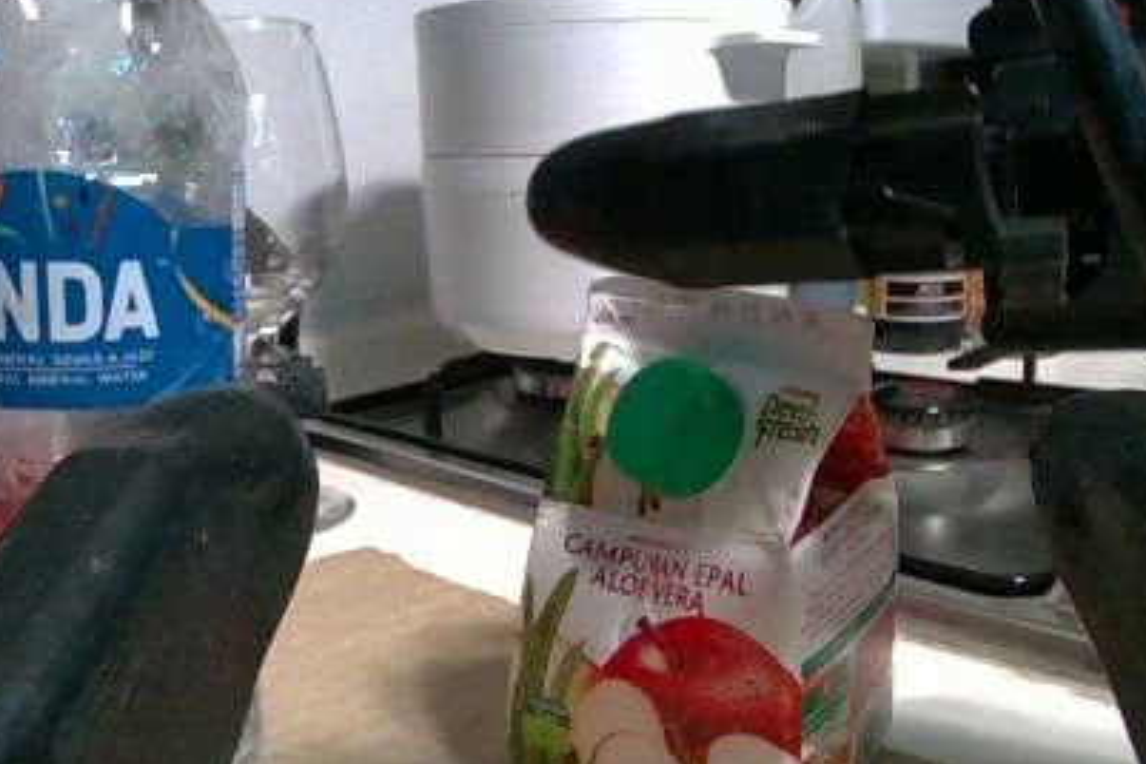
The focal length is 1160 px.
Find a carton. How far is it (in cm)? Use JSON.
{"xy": [702, 611], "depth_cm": 22.2}
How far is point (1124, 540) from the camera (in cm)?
8.6
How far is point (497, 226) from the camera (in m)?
0.491
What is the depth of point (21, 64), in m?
0.192
